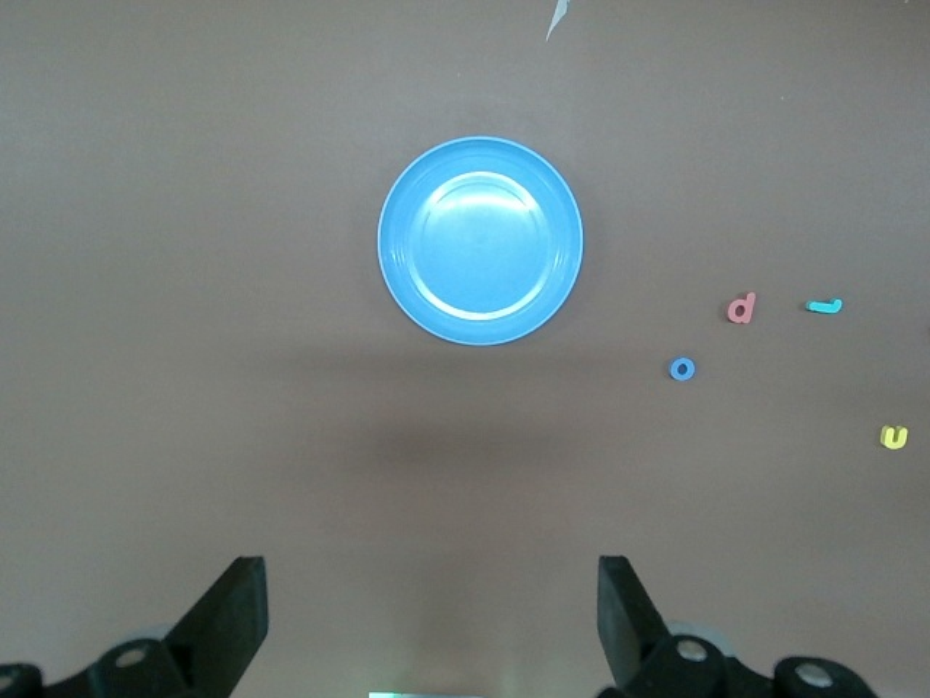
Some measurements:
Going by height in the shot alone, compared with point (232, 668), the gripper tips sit higher.
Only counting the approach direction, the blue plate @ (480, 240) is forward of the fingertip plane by 41 cm.
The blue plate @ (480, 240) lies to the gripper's right.
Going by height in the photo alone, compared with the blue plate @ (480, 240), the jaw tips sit lower.
